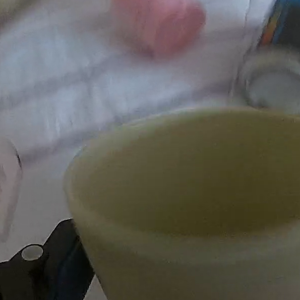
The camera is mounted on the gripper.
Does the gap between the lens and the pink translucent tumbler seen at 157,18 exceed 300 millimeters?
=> no
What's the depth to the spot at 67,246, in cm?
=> It's 9.1 centimeters away.
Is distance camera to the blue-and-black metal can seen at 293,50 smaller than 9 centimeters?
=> no
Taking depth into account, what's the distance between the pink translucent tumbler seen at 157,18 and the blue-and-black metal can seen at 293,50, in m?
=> roughly 0.104 meters
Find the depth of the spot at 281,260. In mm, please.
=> The camera is 61 millimeters from the spot at 281,260.
